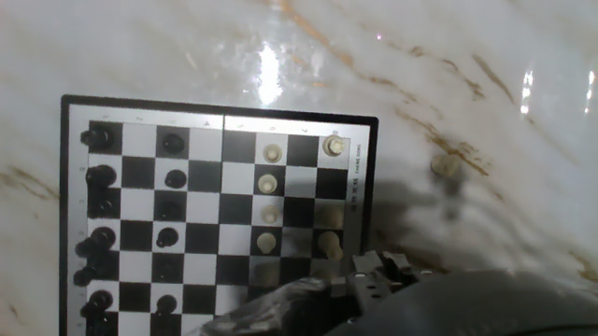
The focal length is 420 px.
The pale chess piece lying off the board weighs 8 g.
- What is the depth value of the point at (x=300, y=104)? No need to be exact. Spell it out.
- three hundred thirteen millimetres
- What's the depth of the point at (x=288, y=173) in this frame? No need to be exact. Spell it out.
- three hundred two millimetres
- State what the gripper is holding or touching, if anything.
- The gripper's tips are over the edge of the board near some pale pieces, but it isn't clear whether it is holding or touching anything.
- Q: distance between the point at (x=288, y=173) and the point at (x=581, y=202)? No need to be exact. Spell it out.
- two hundred thirty-two millimetres
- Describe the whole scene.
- A black-and-white chessboard lies on a shiny, pale marbled surface with brown veins, with dark pieces toward the left and pale pieces toward the right. One pale piece sits off the board to the right. A dark gripper comes in from the bottom right, and bright lights reflect off the surface.
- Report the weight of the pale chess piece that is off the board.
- The pale chess piece off the board weighs 8 g.
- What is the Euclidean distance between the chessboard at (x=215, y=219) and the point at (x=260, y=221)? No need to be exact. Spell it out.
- thirty-two millimetres
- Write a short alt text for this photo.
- A robot gripper reaches over a small chessboard set with dark and pale pieces on a marbled surface.
